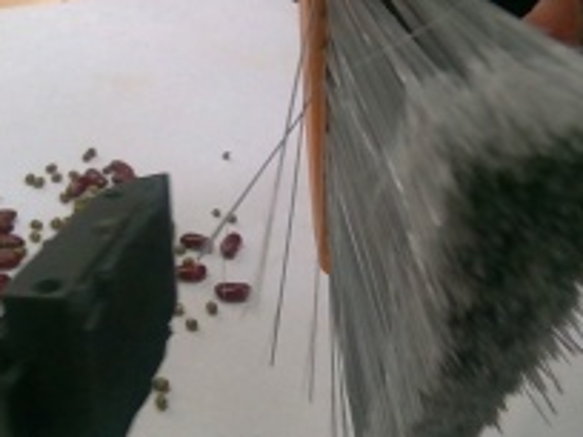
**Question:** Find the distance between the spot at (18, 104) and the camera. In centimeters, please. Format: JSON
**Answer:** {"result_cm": 36.5}

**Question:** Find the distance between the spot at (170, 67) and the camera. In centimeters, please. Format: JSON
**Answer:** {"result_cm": 43.8}

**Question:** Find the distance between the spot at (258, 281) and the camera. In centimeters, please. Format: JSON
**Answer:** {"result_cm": 28.2}

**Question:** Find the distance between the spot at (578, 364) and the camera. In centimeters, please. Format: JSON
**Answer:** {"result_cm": 27.2}

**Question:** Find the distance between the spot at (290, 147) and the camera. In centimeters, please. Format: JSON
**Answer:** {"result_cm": 37.7}

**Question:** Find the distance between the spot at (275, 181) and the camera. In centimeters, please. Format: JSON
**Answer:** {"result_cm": 34.7}

